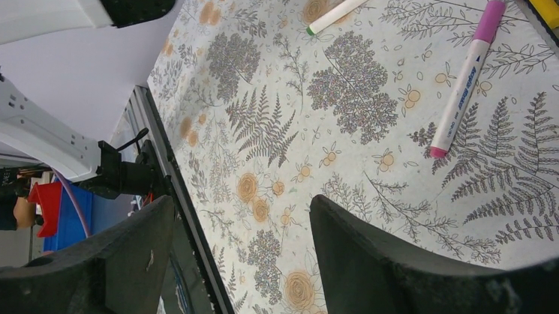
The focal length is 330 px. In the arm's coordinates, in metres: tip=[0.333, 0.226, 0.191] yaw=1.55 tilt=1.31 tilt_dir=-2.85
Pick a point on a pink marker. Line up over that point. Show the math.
Pink marker: at (496, 7)
Where the gripper would land: (416, 224)
Error right in the image: about 0.086 m
Error up in the image: about 0.155 m
Image right, in the arm's axes = (cos(yaw), sin(yaw)) = (cos(1.55), sin(1.55)) = (0.021, 1.000)
Image up, in the arm's axes = (-sin(yaw), cos(yaw)) = (-1.000, 0.021)
Move = error right * image right + error up * image up = 0.086 * (0.021, 1.000) + 0.155 * (-1.000, 0.021) = (-0.153, 0.089) m
Goal = tip + move = (0.333, 0.226) + (-0.153, 0.089) = (0.180, 0.315) m
Length of the move = sqrt((-0.153)^2 + 0.089^2) = 0.177 m
Lined up before the move (within 0.02 m)? 0.177 >= 0.02, so no
